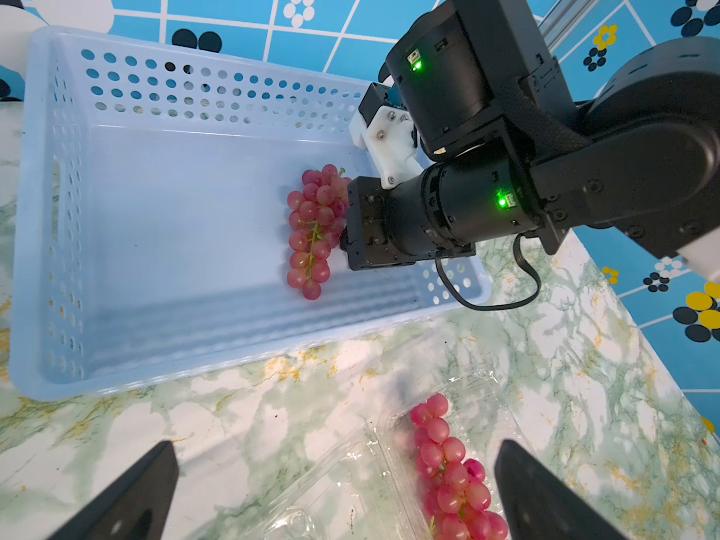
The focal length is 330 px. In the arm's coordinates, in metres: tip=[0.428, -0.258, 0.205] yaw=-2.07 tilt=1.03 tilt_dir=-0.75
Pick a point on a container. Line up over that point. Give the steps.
Container: at (345, 526)
Going straight down, the gripper lands at: (236, 465)
Error right in the image ≈ 0.090 m
Error up in the image ≈ -0.040 m
Image right, in the arm's axes = (cos(yaw), sin(yaw)) = (cos(-2.07), sin(-2.07)) = (-0.479, -0.878)
Image up, in the arm's axes = (-sin(yaw), cos(yaw)) = (0.878, -0.479)
Move = error right × image right + error up × image up = 0.090 × (-0.479, -0.878) + (-0.040) × (0.878, -0.479) = (-0.078, -0.060) m
Goal = tip + move = (0.428, -0.258) + (-0.078, -0.060) = (0.350, -0.318) m
Length of the move = √((-0.078)² + (-0.060)²) = 0.098 m
Lined up before moving (within 0.02 m)? 0.098 ≥ 0.02, so no
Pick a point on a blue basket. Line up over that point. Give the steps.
Blue basket: at (174, 140)
Going straight down, the gripper lands at: (236, 465)
Error right in the image ≈ -0.102 m
Error up in the image ≈ 0.275 m
Image right, in the arm's axes = (cos(yaw), sin(yaw)) = (cos(-2.07), sin(-2.07)) = (-0.479, -0.878)
Image up, in the arm's axes = (-sin(yaw), cos(yaw)) = (0.878, -0.479)
Move = error right × image right + error up × image up = -0.102 × (-0.479, -0.878) + 0.275 × (0.878, -0.479) = (0.290, -0.042) m
Goal = tip + move = (0.428, -0.258) + (0.290, -0.042) = (0.718, -0.300) m
Length of the move = √(0.290² + (-0.042)²) = 0.293 m
Lined up before moving (within 0.02 m)? 0.293 ≥ 0.02, so no
